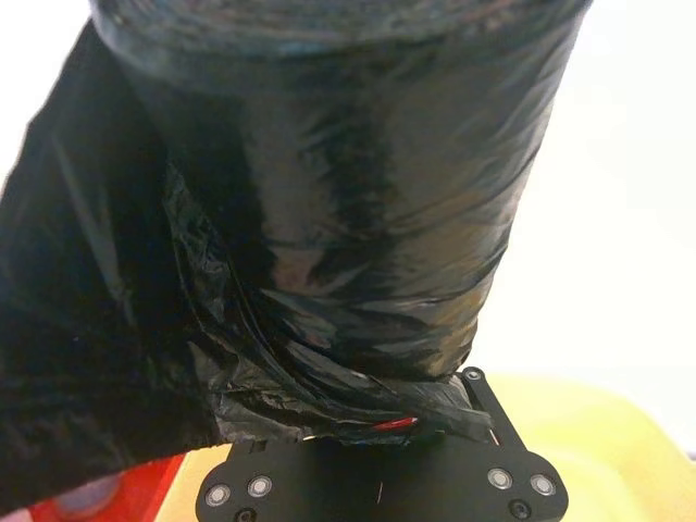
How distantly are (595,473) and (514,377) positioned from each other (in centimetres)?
10.4

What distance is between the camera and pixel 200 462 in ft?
0.95

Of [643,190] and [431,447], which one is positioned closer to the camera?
[431,447]

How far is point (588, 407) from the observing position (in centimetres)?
37.1

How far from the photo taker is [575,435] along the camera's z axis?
1.252 feet

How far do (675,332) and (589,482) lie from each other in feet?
0.48

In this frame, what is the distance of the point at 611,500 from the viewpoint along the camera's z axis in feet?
1.11

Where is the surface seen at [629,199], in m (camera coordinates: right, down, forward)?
(0.202, -0.044, 0.306)

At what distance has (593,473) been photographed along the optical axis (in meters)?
0.36

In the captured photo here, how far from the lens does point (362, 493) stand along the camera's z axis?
0.10 meters

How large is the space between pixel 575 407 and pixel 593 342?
61mm

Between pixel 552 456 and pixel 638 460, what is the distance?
2.60 inches

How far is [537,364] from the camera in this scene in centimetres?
38.7

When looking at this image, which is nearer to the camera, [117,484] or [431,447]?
[431,447]

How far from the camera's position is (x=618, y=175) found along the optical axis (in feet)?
0.98

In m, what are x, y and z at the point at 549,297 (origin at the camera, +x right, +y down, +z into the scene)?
(0.165, 0.030, 0.352)

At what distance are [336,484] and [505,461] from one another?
43 millimetres

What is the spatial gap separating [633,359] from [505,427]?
1.045ft

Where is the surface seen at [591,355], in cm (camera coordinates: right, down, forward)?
(21.3, 8.3, 37.4)

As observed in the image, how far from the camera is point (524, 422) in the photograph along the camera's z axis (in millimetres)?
385
